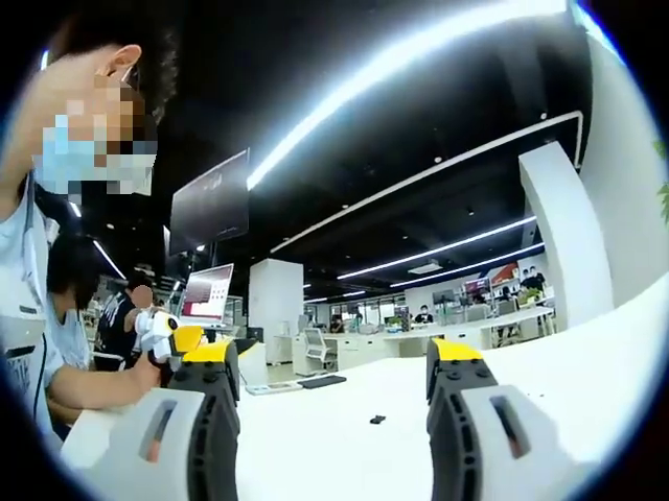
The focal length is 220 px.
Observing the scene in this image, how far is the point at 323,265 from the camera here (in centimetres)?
585.2

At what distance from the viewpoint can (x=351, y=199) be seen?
11.610 feet

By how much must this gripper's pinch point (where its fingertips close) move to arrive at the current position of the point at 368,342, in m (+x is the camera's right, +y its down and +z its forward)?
(0.463, 1.232, 2.615)

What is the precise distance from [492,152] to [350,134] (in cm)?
212.1

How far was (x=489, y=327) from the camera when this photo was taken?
5.650ft

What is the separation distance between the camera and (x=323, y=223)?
13.434 ft

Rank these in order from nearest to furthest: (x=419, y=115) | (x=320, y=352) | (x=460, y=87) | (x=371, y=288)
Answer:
(x=460, y=87)
(x=419, y=115)
(x=320, y=352)
(x=371, y=288)

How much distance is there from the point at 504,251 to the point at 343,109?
5.621m

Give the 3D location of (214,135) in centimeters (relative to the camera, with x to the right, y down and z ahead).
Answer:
(-136.7, -130.2, 202.7)

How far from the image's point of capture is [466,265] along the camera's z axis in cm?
508.8

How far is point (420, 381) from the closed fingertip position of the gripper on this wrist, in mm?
554

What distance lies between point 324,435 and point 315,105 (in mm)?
2389

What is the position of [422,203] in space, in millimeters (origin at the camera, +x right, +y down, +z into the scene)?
(1573, -787, 3583)

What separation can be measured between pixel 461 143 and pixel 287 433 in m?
3.220

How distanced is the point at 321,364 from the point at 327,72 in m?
3.955

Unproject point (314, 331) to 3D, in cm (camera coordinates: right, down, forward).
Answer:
(-31.9, 139.7, 346.5)

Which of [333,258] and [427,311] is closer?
[427,311]

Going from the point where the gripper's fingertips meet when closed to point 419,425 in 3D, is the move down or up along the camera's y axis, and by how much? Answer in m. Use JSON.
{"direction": "down", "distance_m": 0.235}

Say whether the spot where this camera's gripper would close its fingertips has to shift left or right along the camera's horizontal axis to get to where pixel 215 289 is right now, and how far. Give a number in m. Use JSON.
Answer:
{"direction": "left", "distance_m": 0.482}

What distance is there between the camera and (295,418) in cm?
32.8

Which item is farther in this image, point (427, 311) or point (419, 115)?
point (427, 311)

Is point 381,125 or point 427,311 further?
point 427,311

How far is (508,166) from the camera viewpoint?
252.0 cm

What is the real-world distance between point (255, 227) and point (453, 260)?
5.003 meters

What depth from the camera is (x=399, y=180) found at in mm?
3107

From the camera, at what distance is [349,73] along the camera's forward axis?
61.09 inches

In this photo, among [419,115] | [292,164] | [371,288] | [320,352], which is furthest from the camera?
[371,288]
